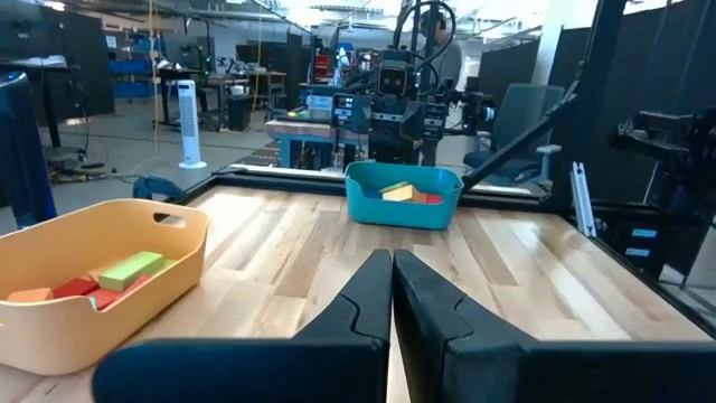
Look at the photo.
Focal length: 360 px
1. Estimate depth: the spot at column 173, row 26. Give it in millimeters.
4585 mm
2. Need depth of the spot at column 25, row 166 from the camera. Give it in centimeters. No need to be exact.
152 cm
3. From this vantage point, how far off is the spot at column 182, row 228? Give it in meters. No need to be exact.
0.44 m
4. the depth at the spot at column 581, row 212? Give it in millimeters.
671 mm
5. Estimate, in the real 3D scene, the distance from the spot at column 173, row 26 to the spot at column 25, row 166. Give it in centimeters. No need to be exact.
385 cm
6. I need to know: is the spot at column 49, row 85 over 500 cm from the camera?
no
